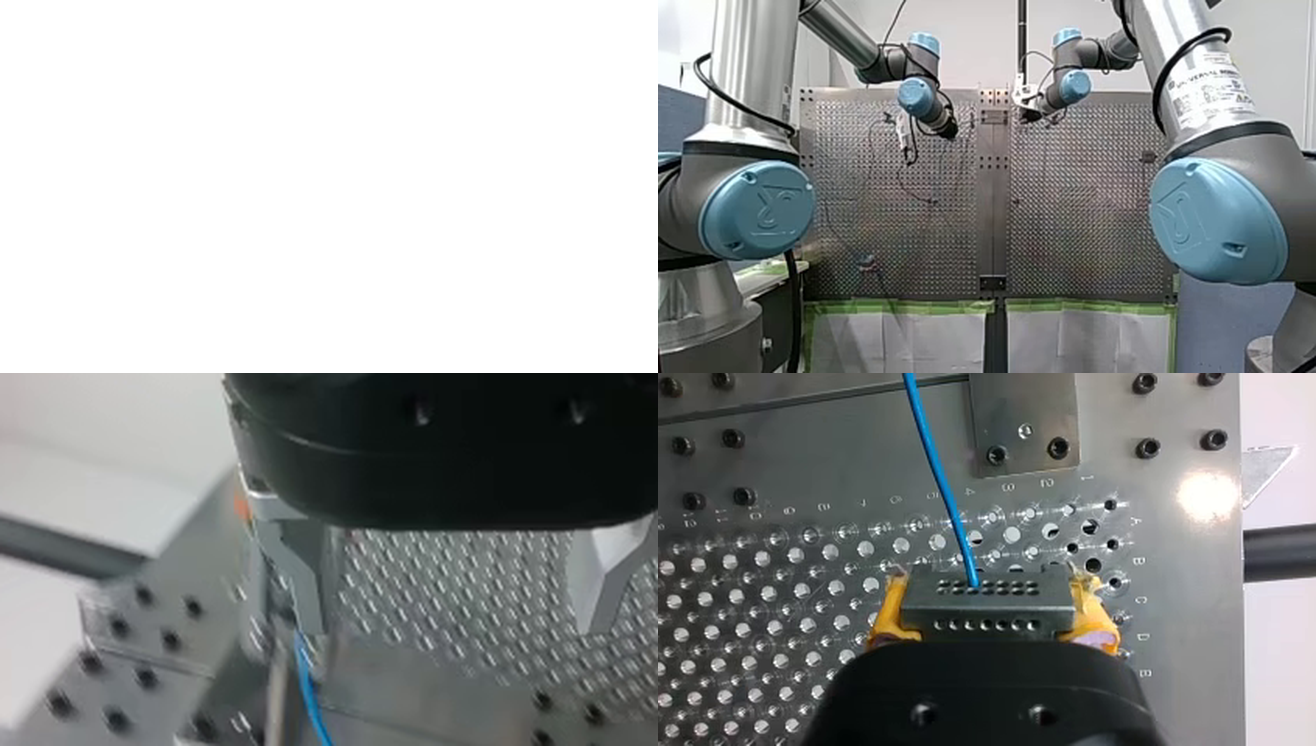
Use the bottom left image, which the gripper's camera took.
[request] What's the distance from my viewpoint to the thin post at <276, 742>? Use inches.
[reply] 10.9 in
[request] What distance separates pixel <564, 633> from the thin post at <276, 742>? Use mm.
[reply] 249 mm
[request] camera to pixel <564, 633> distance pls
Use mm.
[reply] 453 mm
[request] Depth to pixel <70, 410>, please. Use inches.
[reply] 69.9 in
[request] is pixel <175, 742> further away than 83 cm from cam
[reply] nope
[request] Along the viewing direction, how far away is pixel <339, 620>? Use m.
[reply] 0.438 m
